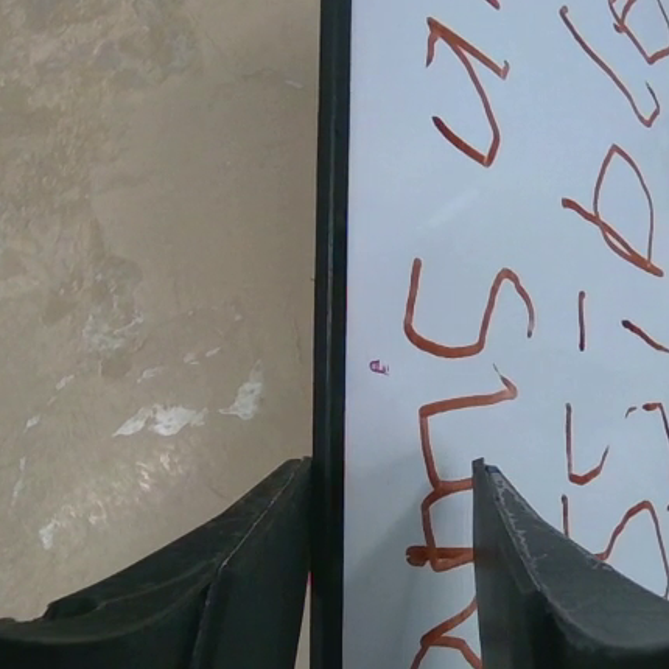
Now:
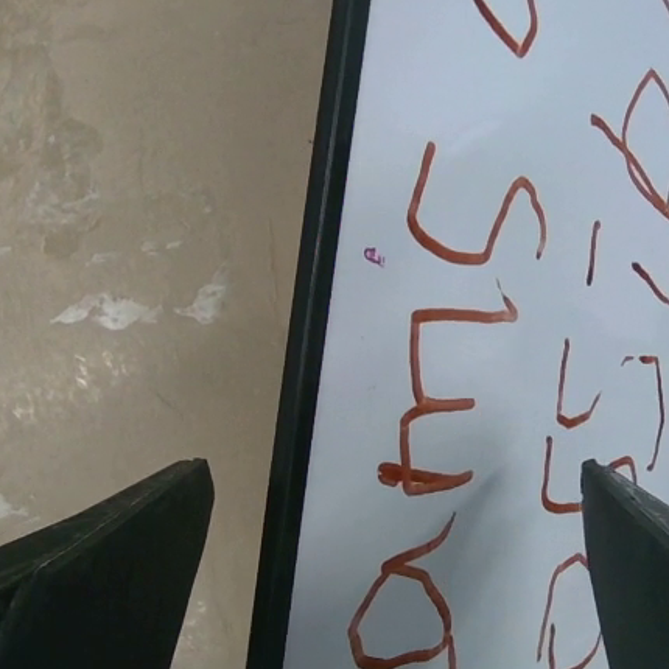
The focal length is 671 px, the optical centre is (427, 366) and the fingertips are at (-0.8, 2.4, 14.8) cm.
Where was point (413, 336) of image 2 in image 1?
[422, 430]
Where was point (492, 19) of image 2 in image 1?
[457, 140]
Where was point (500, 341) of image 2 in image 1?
[504, 418]
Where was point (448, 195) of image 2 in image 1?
[438, 300]
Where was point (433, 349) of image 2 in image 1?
[442, 437]
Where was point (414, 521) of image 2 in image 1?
[445, 595]
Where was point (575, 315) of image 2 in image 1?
[573, 380]
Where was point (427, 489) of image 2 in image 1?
[453, 563]
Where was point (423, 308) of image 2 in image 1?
[429, 403]
